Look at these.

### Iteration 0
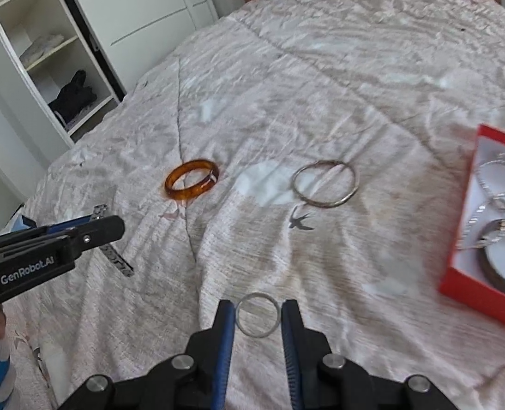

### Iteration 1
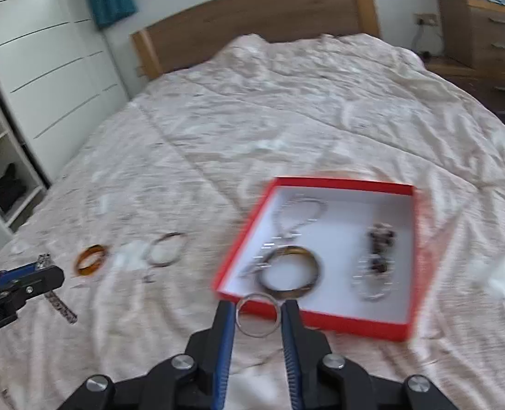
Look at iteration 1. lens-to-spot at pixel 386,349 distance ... 22 centimetres
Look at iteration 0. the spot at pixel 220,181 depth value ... 34 centimetres
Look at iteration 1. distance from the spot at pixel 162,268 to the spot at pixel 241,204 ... 16 centimetres
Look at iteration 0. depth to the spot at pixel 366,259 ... 21 centimetres
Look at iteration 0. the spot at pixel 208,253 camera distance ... 26 centimetres
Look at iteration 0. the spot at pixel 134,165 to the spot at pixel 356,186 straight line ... 34 centimetres
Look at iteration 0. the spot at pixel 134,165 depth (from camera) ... 43 centimetres
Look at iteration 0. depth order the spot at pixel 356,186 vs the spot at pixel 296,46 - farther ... The spot at pixel 296,46
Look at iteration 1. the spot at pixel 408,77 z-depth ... 73 centimetres
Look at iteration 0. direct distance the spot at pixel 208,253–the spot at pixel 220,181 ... 11 centimetres
